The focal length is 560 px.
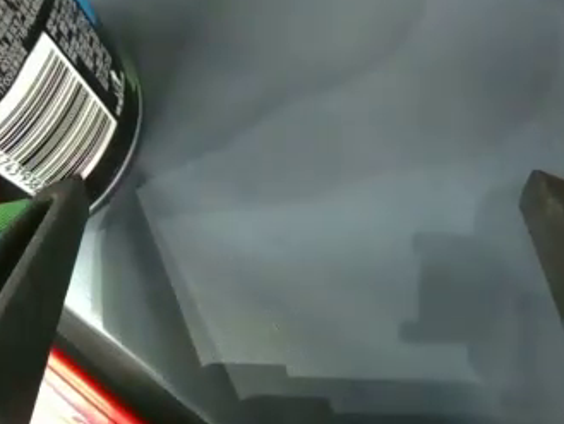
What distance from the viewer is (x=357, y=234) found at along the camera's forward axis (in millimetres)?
129

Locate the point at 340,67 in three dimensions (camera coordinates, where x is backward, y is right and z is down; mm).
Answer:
(-145, 15, -36)

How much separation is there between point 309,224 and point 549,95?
0.217 ft

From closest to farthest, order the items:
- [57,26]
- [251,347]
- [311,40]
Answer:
[57,26] < [251,347] < [311,40]

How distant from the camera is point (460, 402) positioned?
0.380 feet

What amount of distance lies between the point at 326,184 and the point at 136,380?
62 mm

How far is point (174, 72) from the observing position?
0.15m

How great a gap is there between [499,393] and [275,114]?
80 millimetres

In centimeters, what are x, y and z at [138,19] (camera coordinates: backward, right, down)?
(-15.4, -3.9, -5.2)

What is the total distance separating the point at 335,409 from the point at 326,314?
0.064 ft

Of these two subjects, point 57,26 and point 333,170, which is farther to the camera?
point 333,170

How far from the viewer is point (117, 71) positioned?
0.424 ft

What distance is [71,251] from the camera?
0.11 meters

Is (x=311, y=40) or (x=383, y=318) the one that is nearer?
(x=383, y=318)

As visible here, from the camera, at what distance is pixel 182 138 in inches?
5.52

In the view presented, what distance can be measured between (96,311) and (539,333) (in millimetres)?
96

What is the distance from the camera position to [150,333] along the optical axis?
0.406ft

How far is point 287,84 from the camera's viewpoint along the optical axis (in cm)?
14.4

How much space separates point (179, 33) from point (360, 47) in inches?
1.91

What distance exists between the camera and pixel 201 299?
0.13 m

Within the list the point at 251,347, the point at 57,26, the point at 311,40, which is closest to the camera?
the point at 57,26

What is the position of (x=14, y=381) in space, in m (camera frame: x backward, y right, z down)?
(-0.085, -0.041, 0.026)
